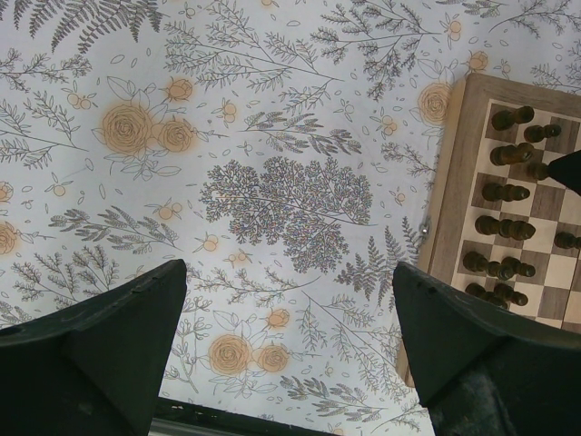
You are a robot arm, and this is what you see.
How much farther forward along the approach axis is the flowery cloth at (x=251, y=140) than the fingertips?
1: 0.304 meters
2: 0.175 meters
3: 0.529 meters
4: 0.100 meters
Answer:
2: 0.175 meters
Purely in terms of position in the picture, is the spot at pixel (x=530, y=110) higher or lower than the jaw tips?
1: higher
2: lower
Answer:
1: higher
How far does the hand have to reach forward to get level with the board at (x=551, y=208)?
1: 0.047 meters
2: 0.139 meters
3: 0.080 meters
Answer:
2: 0.139 meters
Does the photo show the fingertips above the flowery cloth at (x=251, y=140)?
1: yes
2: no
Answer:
2: no
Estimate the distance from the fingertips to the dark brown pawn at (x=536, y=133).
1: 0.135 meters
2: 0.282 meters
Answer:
2: 0.282 meters
